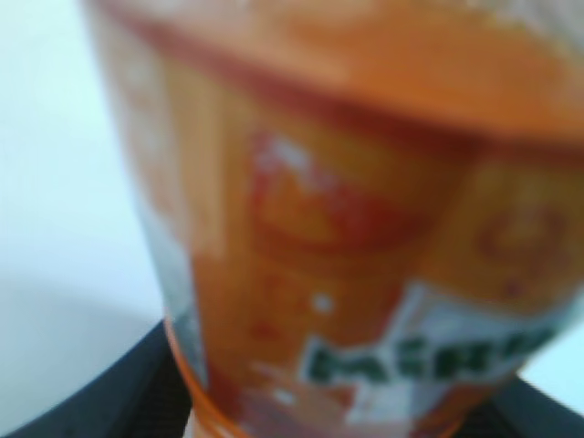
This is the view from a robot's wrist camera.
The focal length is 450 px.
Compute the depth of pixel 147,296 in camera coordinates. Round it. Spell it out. Nineteen centimetres
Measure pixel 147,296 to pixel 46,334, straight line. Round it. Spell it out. Four centimetres
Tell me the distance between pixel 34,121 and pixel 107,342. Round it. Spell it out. Fifteen centimetres
